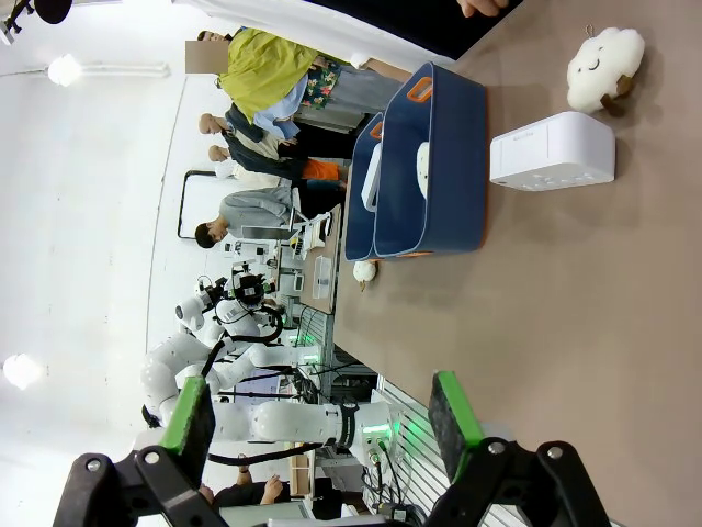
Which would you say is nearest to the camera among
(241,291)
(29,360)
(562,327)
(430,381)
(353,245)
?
(562,327)

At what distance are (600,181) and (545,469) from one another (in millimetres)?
325

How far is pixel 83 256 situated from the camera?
168.44 inches

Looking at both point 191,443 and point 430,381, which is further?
point 430,381

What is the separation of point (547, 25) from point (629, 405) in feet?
1.433

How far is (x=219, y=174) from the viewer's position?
15.906 feet

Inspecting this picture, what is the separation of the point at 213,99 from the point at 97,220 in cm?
224.0

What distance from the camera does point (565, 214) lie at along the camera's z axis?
373 millimetres

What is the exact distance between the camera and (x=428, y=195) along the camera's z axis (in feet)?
1.575

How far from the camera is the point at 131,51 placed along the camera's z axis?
392.6 centimetres

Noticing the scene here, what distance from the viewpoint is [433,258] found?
666mm

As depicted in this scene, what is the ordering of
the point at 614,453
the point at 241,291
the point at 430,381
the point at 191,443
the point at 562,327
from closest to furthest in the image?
the point at 191,443 < the point at 614,453 < the point at 562,327 < the point at 430,381 < the point at 241,291

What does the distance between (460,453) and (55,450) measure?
20.102 feet

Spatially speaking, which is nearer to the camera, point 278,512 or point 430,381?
point 430,381

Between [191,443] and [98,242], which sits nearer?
[191,443]

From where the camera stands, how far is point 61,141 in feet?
13.399

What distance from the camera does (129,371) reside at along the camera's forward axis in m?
4.512

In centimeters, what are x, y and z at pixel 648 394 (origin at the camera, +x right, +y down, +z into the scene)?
(24.1, 10.0, 24.8)

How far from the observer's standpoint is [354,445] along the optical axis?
42.11 inches

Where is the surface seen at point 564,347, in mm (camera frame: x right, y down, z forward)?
(214, 76, 357)

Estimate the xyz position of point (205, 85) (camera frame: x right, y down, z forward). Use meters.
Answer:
(-2.012, -2.568, 4.829)

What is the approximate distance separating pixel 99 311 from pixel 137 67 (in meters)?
3.220

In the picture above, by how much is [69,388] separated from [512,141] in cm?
568.0
